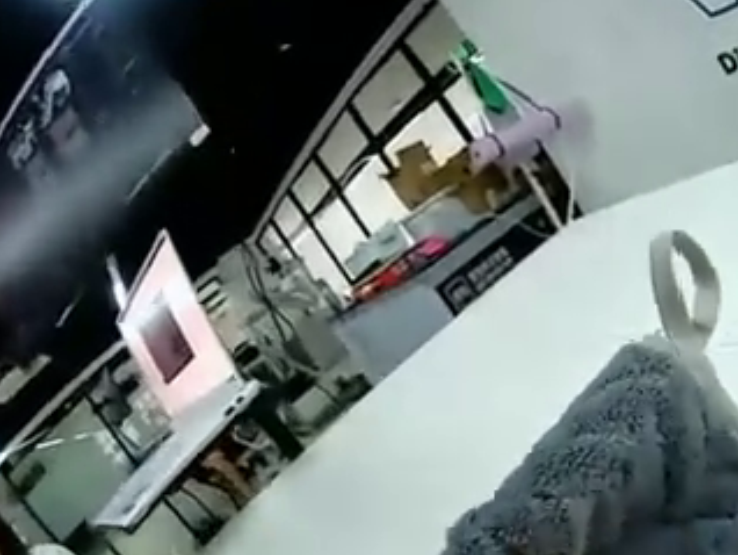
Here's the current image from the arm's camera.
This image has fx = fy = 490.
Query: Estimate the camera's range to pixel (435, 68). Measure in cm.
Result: 381.3 centimeters
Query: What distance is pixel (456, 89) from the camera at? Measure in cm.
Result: 378.0 centimeters
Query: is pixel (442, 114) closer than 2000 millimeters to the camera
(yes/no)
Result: No
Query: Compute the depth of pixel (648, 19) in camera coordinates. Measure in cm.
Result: 191.3 centimeters
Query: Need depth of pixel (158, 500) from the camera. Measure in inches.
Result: 19.2 inches
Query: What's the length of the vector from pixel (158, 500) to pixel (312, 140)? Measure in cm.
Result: 508.5 centimeters
